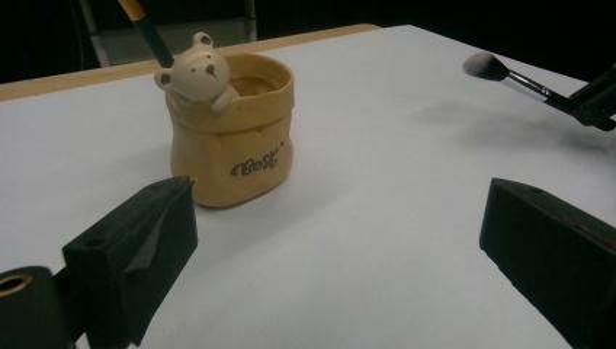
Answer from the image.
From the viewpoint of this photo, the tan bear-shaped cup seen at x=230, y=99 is 6.5 in away.
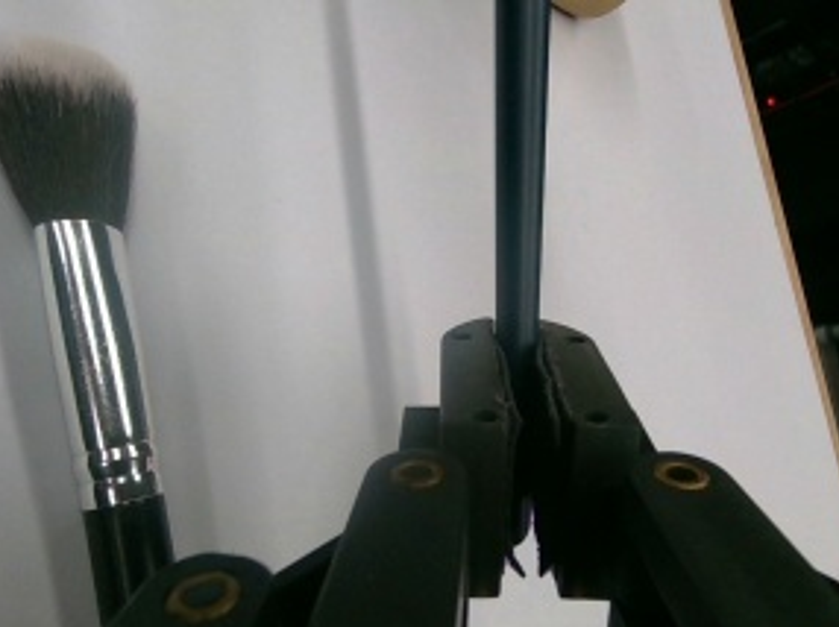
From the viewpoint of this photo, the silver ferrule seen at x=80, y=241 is 4.0 in away.
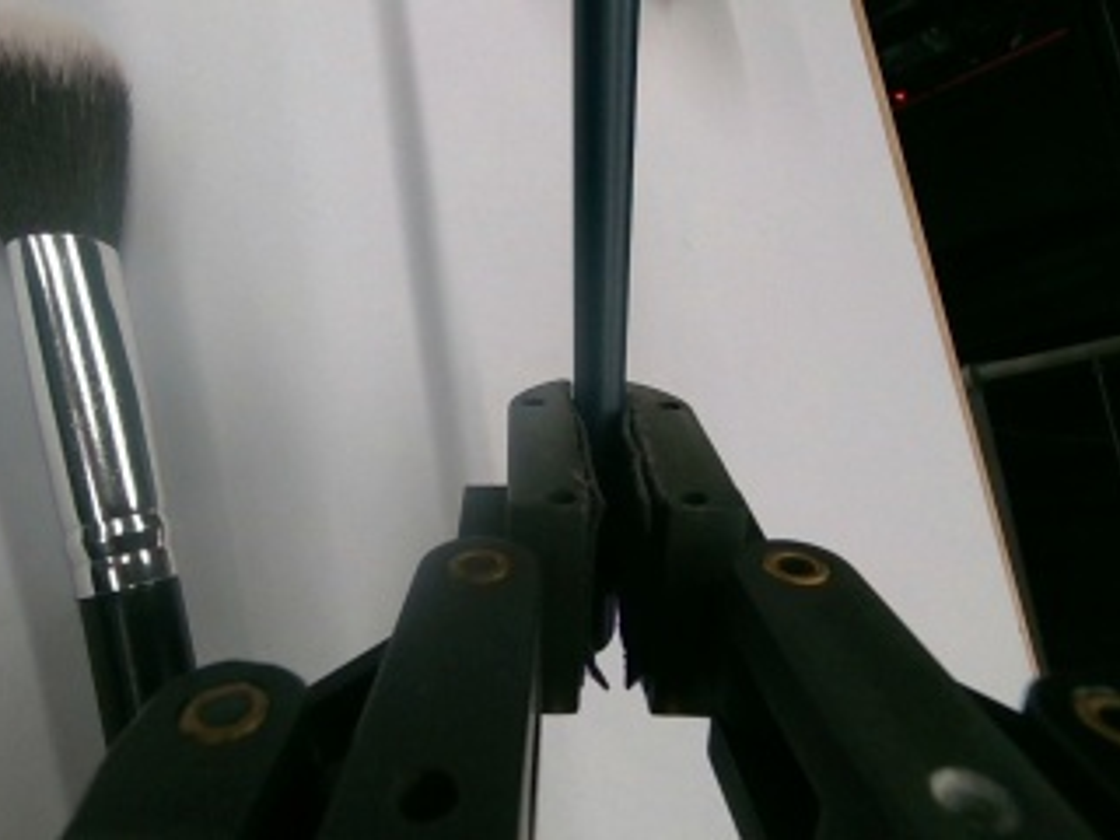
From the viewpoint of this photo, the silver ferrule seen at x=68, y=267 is 3.8 in away.
